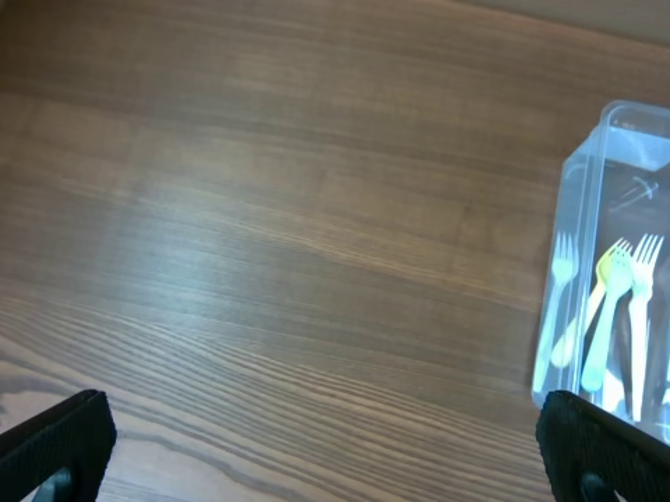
By how much does the camera's distance to the spot at pixel 292,297 exceed its distance to the spot at pixel 572,452?
A. 0.581 m B. 0.402 m C. 0.838 m D. 0.279 m
Answer: B.
When you look at this photo, can you tell me which of the two, the spot at pixel 113,53 or the spot at pixel 31,258, is positioned farther away from the camera that took it?
A. the spot at pixel 113,53 B. the spot at pixel 31,258
Answer: A.
Could you work out the distance between the spot at pixel 504,20 and the spot at pixel 113,53?
A. 0.358 m B. 0.506 m
Answer: B.
